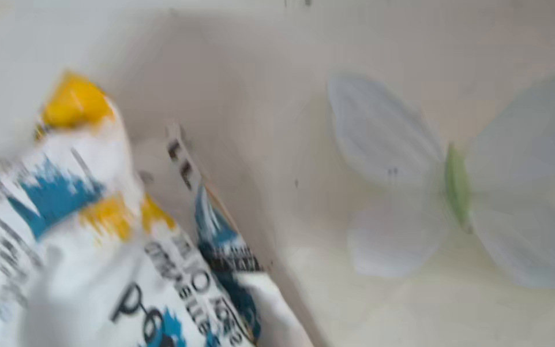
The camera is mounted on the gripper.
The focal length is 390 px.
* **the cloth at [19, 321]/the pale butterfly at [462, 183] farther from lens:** The pale butterfly.
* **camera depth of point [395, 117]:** 17.1 cm.
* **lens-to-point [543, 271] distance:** 15.3 cm.
